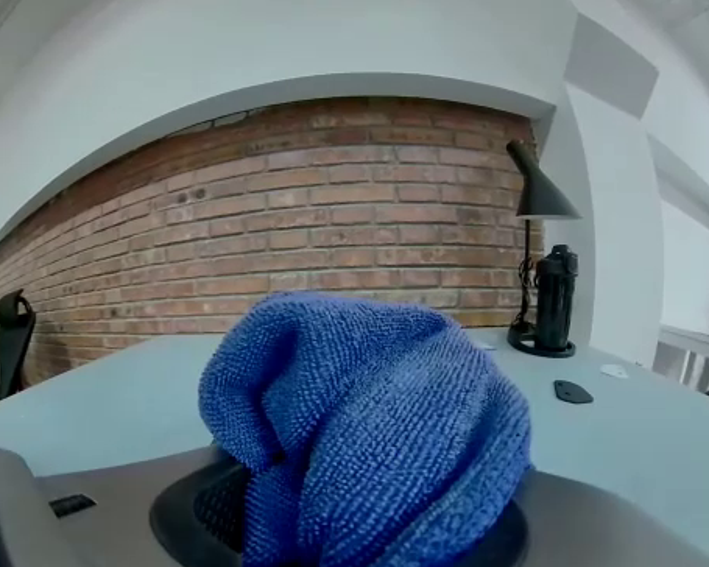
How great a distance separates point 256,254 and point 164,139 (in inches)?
22.71

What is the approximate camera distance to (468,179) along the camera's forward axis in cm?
63.3

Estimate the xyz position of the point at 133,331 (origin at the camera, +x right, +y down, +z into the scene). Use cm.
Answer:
(-81.0, 14.7, 64.6)

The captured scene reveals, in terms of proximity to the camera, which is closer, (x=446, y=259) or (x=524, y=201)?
(x=524, y=201)

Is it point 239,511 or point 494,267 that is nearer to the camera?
point 239,511

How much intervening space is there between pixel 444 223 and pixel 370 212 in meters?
0.209

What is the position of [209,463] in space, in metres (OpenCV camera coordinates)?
(-0.048, 0.058, 0.055)

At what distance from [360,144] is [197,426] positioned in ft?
2.395

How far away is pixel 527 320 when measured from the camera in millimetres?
535

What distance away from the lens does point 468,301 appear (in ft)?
2.099

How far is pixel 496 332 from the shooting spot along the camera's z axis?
1.891 feet

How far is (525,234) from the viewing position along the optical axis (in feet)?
1.695

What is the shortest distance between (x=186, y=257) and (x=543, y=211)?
925 millimetres

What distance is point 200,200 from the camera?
0.637 metres

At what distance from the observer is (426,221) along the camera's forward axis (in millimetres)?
636

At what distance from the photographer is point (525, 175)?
465mm

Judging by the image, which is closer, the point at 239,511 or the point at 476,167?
the point at 239,511
